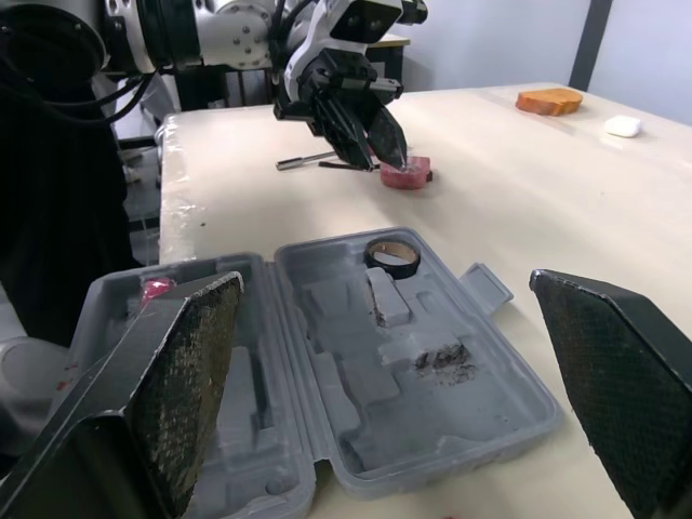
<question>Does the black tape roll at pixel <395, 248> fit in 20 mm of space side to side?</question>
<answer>No.</answer>
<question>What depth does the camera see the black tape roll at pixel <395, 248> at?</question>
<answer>I'd estimate 0.335 m.</answer>
